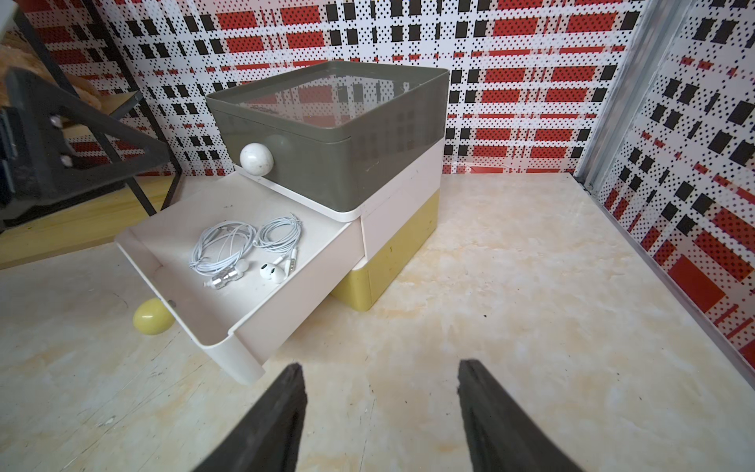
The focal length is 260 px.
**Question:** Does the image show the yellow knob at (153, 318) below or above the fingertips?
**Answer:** above

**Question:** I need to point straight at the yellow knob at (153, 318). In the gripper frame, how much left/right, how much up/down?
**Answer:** left: 19.2 centimetres, down: 7.2 centimetres

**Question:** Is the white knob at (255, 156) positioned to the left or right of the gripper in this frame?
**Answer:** left

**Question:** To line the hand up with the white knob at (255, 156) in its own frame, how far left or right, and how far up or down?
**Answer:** left: 11.7 centimetres, up: 3.7 centimetres

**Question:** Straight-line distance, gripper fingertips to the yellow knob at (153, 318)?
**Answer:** 23.0 centimetres

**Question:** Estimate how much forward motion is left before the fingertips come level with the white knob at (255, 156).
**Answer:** 18.6 centimetres

